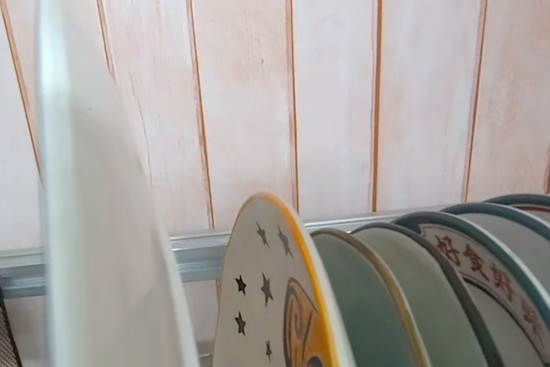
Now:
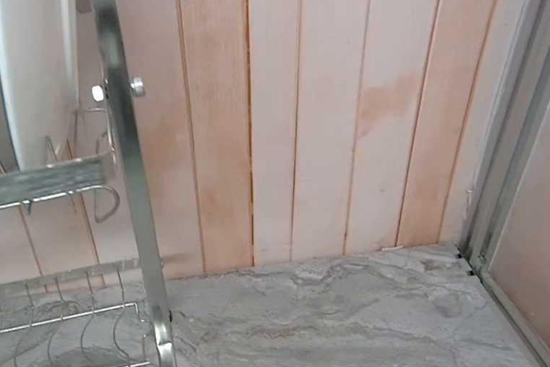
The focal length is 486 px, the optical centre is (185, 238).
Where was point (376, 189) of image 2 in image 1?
out of view
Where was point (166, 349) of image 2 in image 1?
out of view
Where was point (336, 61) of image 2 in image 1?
out of view
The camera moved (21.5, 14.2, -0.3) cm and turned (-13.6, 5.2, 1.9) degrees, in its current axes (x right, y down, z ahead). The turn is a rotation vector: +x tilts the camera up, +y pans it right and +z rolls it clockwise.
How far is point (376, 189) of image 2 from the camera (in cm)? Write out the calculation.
In image 1: out of view, so can't triangulate
Depth by eye: about 59.0 cm
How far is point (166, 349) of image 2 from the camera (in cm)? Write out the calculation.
In image 1: out of view, so can't triangulate
Depth by eye: about 33.7 cm
